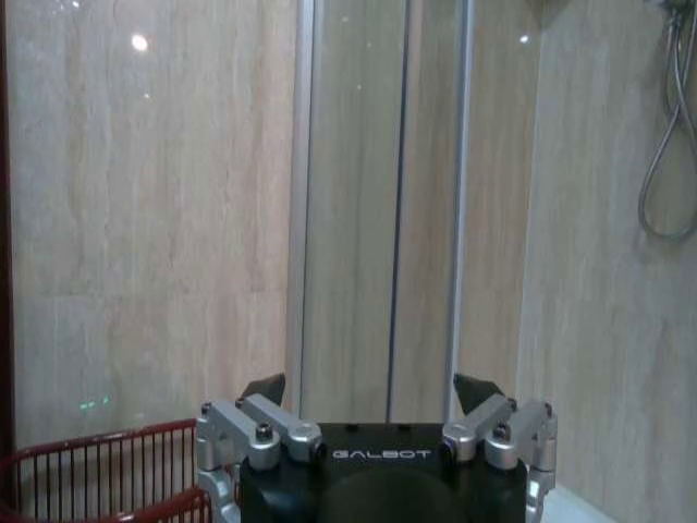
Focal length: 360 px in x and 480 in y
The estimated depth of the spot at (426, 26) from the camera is 511 mm.
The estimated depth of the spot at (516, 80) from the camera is 1202 mm.
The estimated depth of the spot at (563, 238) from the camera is 1150 mm.
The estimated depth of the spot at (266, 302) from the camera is 854 mm.
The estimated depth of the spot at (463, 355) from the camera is 1158 mm.
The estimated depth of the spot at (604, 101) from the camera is 1060 mm.
